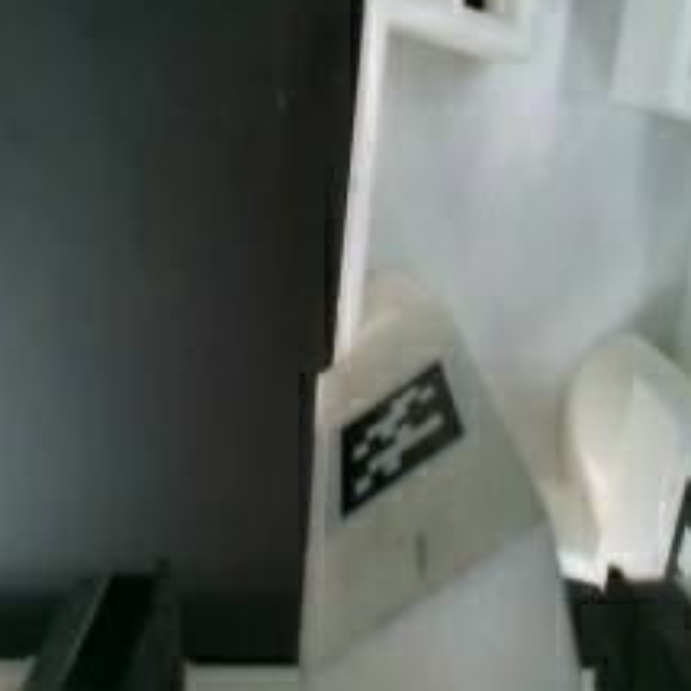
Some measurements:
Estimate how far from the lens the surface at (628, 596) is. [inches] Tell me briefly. About 2.9 inches.
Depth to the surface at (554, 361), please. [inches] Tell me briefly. 6.0 inches.
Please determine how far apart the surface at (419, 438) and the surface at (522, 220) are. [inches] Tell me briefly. Somewhere around 3.0 inches.
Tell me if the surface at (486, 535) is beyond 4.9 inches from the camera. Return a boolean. false
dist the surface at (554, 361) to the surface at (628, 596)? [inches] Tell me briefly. Close to 3.3 inches.
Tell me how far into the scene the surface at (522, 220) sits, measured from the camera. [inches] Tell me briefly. About 5.7 inches.
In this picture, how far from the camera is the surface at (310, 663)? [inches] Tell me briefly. 2.5 inches.
